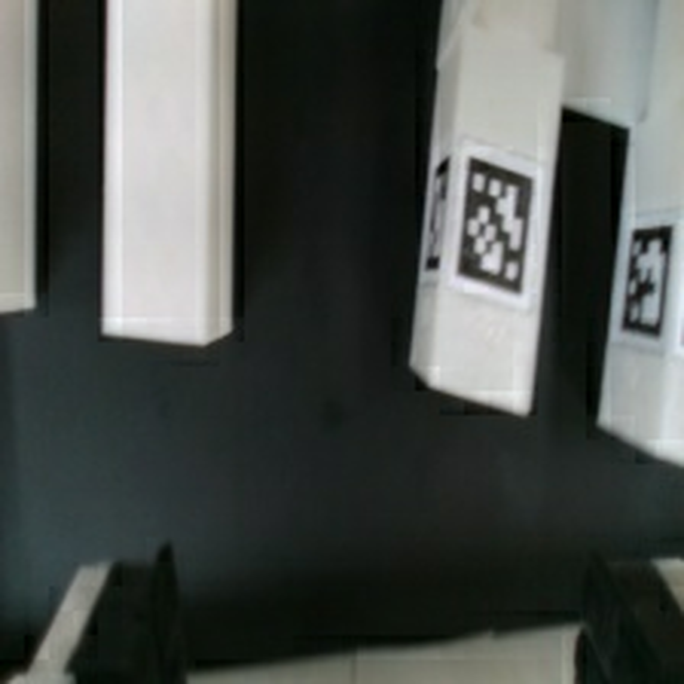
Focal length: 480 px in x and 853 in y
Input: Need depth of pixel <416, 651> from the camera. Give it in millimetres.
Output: Close to 177 millimetres.
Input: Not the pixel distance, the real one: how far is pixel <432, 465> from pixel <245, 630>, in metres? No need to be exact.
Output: Straight line: 0.08 metres.
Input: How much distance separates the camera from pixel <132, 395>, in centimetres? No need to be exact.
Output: Estimated at 17 centimetres.
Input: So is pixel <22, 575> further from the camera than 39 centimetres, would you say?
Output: no
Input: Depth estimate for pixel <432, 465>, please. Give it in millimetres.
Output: 175 millimetres from the camera.
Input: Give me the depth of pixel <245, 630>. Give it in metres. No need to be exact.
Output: Depth: 0.18 metres.
